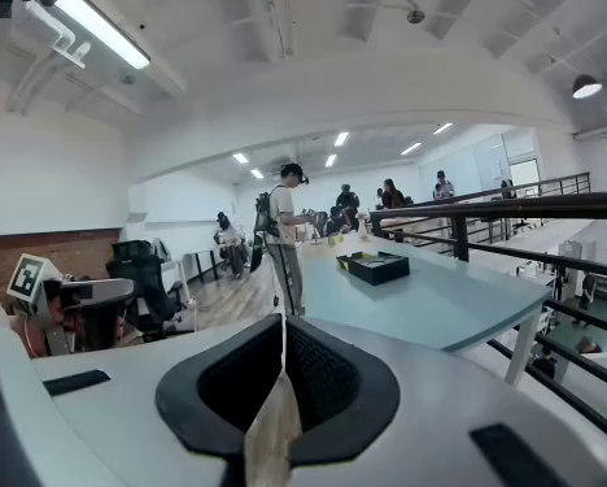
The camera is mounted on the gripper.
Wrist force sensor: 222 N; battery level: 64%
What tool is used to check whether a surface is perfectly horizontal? A spirit level
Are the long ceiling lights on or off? The long ceiling lights are on.
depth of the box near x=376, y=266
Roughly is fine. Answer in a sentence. The box near x=376, y=266 sits about 81 cm away.
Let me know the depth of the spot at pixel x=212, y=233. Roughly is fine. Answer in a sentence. The depth is 493 cm.
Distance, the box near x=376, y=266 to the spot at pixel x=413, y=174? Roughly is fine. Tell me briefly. Estimated: 561 cm.
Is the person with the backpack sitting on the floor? No, that person is standing.
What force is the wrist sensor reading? The wrist force sensor is reading 222 N.
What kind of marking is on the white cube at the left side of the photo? A black and white square marker pattern
